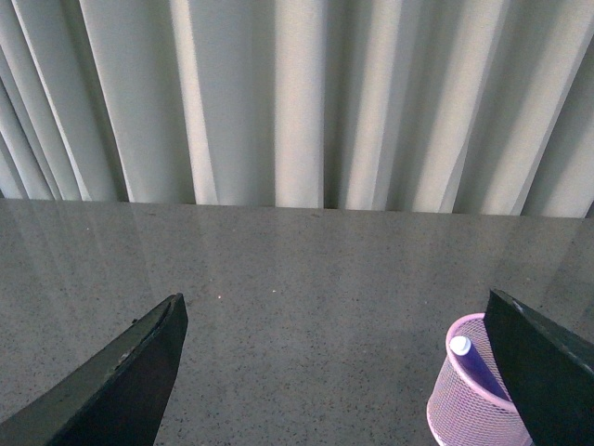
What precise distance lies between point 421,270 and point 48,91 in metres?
0.612

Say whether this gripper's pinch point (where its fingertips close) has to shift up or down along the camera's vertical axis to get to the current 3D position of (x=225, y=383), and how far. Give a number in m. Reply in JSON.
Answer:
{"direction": "down", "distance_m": 0.133}

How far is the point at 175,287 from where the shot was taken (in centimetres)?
48.7

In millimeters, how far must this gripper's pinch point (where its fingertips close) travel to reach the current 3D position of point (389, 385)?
314

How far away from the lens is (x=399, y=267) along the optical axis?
0.538 m

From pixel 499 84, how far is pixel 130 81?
58.0 centimetres

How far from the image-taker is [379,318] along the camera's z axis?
1.475 feet

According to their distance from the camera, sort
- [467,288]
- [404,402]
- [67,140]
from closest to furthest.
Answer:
[404,402], [467,288], [67,140]

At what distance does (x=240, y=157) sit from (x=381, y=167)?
24.2 cm

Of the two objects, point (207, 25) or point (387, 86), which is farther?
point (387, 86)

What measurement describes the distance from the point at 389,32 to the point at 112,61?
397 mm

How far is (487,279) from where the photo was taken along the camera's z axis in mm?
519

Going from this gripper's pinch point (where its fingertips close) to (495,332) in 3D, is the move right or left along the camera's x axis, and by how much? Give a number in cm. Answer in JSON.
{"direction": "right", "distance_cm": 4.3}

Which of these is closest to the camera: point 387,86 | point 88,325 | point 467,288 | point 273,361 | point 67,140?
point 273,361

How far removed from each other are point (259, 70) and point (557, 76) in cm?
44.1

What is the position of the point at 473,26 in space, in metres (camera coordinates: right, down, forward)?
(0.244, -0.278, 0.505)

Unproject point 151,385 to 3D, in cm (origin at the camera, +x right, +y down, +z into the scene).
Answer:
(-3.2, 3.4, 8.1)

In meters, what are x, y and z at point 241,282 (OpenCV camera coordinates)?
(-0.074, 0.073, 0.499)

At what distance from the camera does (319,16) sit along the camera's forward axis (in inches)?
19.70

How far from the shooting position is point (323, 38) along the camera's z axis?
20.34 inches

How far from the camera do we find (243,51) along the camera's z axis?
0.547 m

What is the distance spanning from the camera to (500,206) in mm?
676

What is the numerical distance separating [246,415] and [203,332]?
0.381 ft

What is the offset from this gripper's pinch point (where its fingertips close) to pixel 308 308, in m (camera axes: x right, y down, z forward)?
(0.006, 0.077, 0.359)

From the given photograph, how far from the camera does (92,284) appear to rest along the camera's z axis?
19.27 inches

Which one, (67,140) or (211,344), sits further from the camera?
(67,140)

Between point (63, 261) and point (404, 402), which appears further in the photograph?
point (63, 261)
